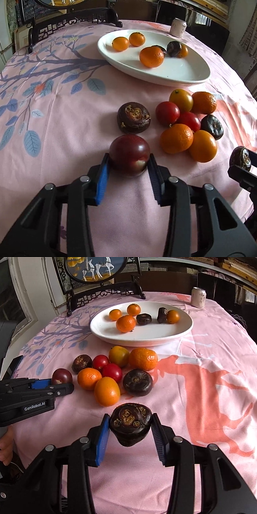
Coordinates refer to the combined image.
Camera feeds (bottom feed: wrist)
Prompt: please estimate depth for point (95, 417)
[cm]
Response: About 16.1 cm from the camera.

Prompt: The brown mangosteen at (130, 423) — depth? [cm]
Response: Depth: 10.5 cm.

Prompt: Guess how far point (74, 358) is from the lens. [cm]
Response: Depth: 24.8 cm.

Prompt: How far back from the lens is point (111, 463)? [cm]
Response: Looks like 11.6 cm.

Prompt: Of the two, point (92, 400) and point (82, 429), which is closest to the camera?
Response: Point (82, 429), by the look of it.

